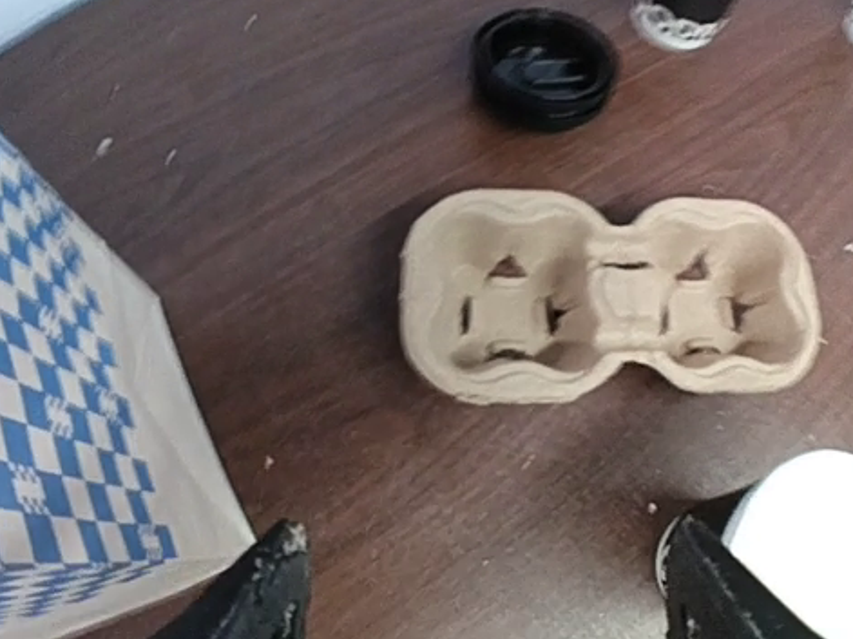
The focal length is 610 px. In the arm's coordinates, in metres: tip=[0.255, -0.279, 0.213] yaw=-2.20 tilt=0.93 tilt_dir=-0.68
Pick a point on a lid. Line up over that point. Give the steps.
Lid: at (542, 60)
Spot straight below the gripper: (456, 548)
Gap right in the image ~ 0.044 m
Gap up in the image ~ 0.281 m
Image right, in the arm's axes = (cos(yaw), sin(yaw)) = (cos(-2.20), sin(-2.20)) = (-0.589, -0.808)
Image up, in the arm's axes = (-sin(yaw), cos(yaw)) = (0.808, -0.589)
Move = gap right * image right + gap up * image up = 0.044 * (-0.589, -0.808) + 0.281 * (0.808, -0.589) = (0.201, -0.201) m
New position = tip + move = (0.255, -0.279) + (0.201, -0.201) = (0.456, -0.480) m
Length of the move = sqrt(0.201**2 + (-0.201)**2) = 0.284 m
Lined up already (within 0.02 m)? 0.284 >= 0.02, so no
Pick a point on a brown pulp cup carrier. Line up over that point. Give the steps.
Brown pulp cup carrier: at (533, 295)
Spot straight below the gripper: (456, 548)
Gap right in the image ~ 0.038 m
Gap up in the image ~ 0.133 m
Image right, in the arm's axes = (cos(yaw), sin(yaw)) = (cos(-2.20), sin(-2.20)) = (-0.589, -0.808)
Image up, in the arm's axes = (-sin(yaw), cos(yaw)) = (0.808, -0.589)
Move = gap right * image right + gap up * image up = 0.038 * (-0.589, -0.808) + 0.133 * (0.808, -0.589) = (0.085, -0.109) m
New position = tip + move = (0.255, -0.279) + (0.085, -0.109) = (0.340, -0.388) m
Length of the move = sqrt(0.085**2 + (-0.109)**2) = 0.138 m
Lined up already (within 0.02 m)? 0.138 >= 0.02, so no
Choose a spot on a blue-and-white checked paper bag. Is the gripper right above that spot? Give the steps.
Blue-and-white checked paper bag: at (62, 498)
Spot straight below the gripper: (456, 548)
Gap right in the image ~ -0.104 m
Gap up in the image ~ 0.001 m
Image right, in the arm's axes = (cos(yaw), sin(yaw)) = (cos(-2.20), sin(-2.20)) = (-0.589, -0.808)
Image up, in the arm's axes = (-sin(yaw), cos(yaw)) = (0.808, -0.589)
Move = gap right * image right + gap up * image up = -0.104 * (-0.589, -0.808) + 0.001 * (0.808, -0.589) = (0.062, 0.083) m
New position = tip + move = (0.255, -0.279) + (0.062, 0.083) = (0.317, -0.196) m
Length of the move = sqrt(0.062**2 + 0.083**2) = 0.104 m
Lined up (within 0.02 m)? 0.104 >= 0.02, so no
